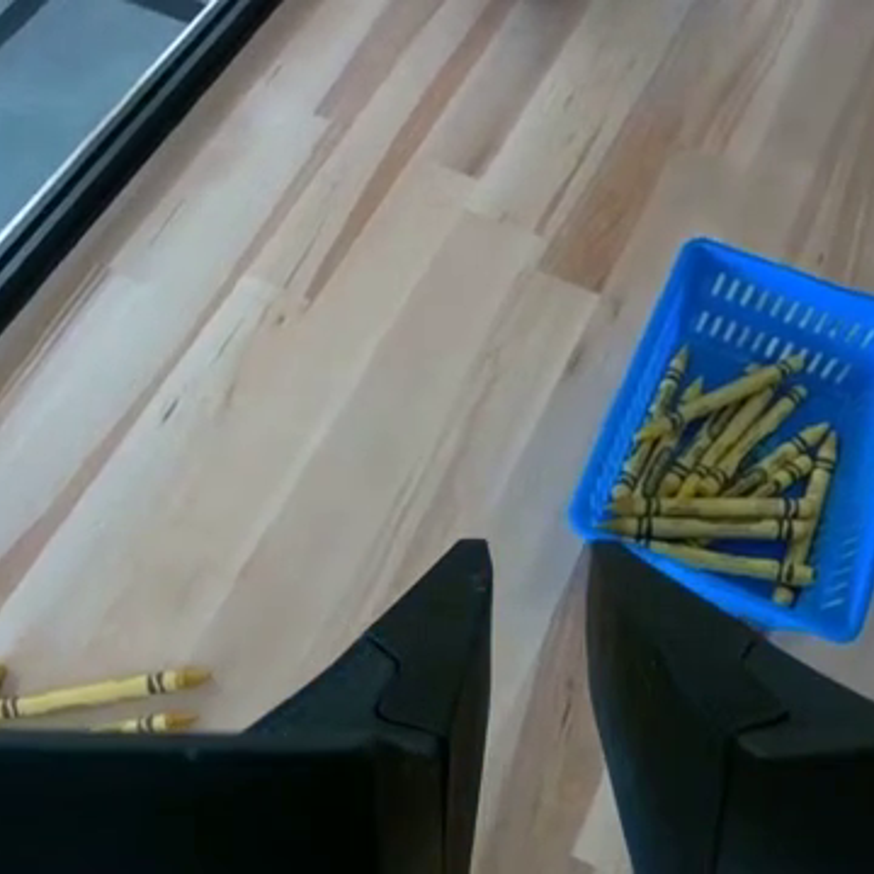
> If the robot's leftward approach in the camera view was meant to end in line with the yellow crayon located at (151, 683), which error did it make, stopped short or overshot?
Stopped short
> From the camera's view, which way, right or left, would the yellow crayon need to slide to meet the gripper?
Right
